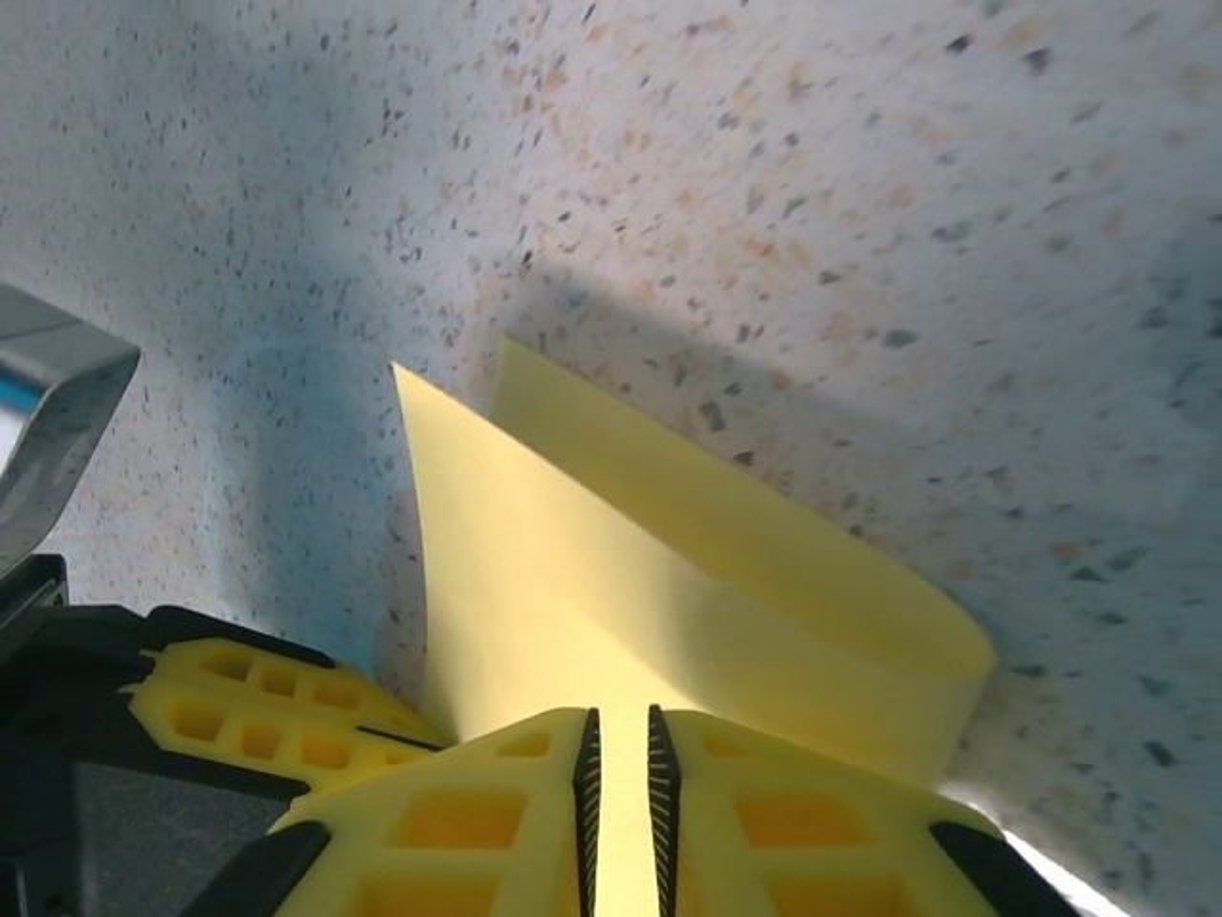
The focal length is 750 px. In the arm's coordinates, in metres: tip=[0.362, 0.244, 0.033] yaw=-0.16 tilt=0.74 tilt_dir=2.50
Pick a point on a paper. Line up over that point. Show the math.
Paper: pixel (575, 554)
Spot straight below the gripper: (720, 683)
Gap right in the image ≈ -0.029 m
Gap up in the image ≈ 0.015 m
Image right, in the arm's axes = (cos(yaw), sin(yaw)) = (cos(-0.16), sin(-0.16)) = (0.987, -0.159)
Image up, in the arm's axes = (-sin(yaw), cos(yaw)) = (0.159, 0.987)
Move = gap right × image right + gap up × image up = -0.029 × (0.987, -0.159) + 0.015 × (0.159, 0.987) = (-0.026, 0.019) m
Target = tip + move = (0.362, 0.244) + (-0.026, 0.019) = (0.336, 0.263) m
Distance to move = √((-0.026)² + 0.019²) = 0.032 m
Lined up to begin with (within 0.02 m)? 0.032 ≥ 0.02, so no
